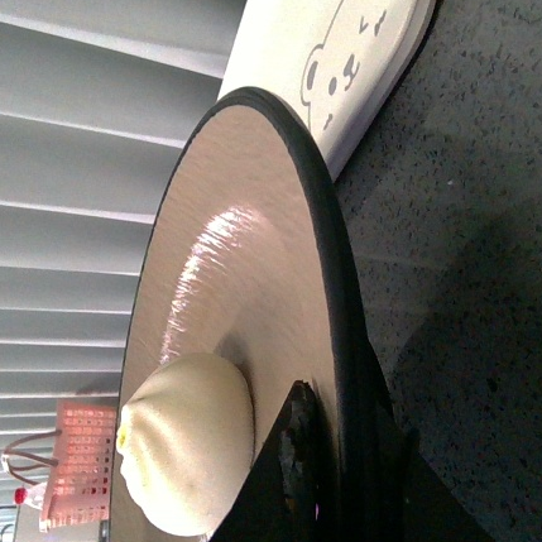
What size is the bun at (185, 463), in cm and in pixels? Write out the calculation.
Physical span: about 5.6 cm
Opposite edges: (185, 356), (185, 537)
Apparent span = 537 - 356 = 181 px
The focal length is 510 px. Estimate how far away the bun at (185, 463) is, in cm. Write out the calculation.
Depth = focal length * physical span / apparent span = 510 * 5.6 / 181 = 15.8 cm
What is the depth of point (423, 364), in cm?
17.2
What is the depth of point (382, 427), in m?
0.079
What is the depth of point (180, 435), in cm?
15.1
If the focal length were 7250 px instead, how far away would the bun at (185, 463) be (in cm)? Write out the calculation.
Depth = focal length * physical span / apparent span = 7250 * 5.6 / 181 = 224.3 cm
